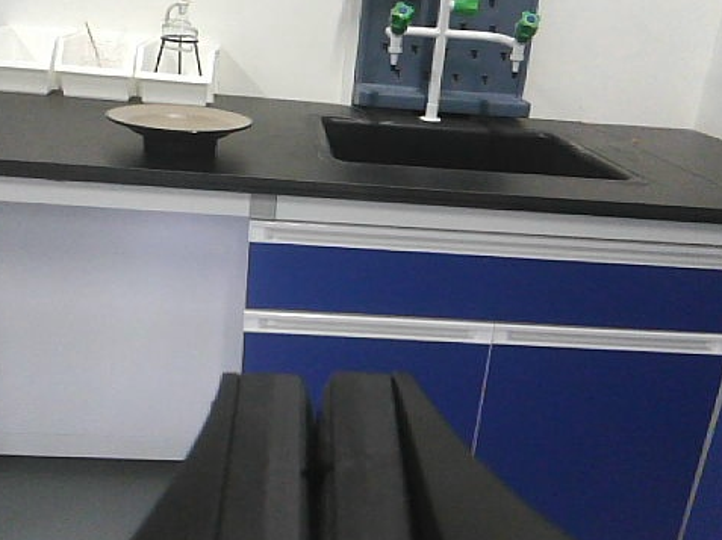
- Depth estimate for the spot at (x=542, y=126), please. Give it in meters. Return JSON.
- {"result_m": 1.730}
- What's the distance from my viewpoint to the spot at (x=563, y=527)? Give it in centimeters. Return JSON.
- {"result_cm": 135.4}
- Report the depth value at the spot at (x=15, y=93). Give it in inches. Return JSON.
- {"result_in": 57.8}
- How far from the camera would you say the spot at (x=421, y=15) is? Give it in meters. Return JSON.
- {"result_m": 1.693}
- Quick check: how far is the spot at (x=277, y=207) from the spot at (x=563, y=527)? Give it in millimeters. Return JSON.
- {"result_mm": 759}
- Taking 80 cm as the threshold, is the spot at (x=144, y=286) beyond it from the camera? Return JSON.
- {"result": true}
